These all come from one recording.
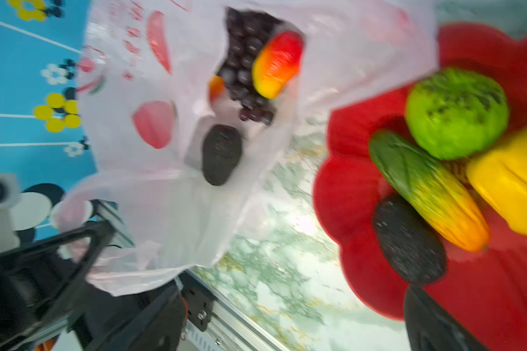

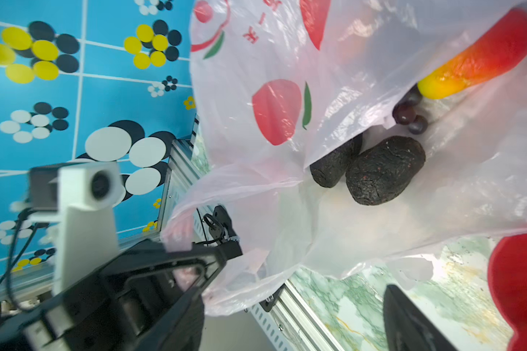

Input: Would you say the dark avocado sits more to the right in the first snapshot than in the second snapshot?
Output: No.
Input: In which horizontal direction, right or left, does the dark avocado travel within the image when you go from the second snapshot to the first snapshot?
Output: Left.
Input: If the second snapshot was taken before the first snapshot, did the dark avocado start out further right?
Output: Yes.
